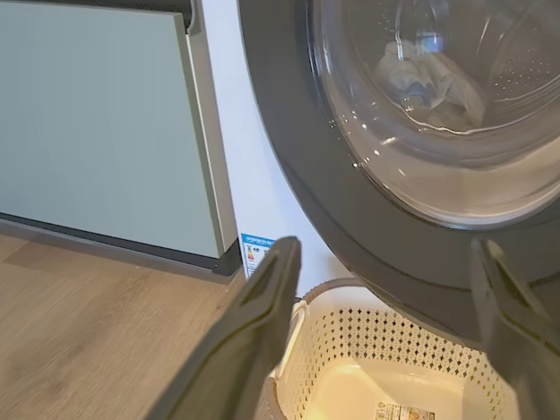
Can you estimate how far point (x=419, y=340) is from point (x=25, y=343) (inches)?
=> Around 24.7 inches, point to point.
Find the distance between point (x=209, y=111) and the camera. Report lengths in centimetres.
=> 60.6 centimetres.
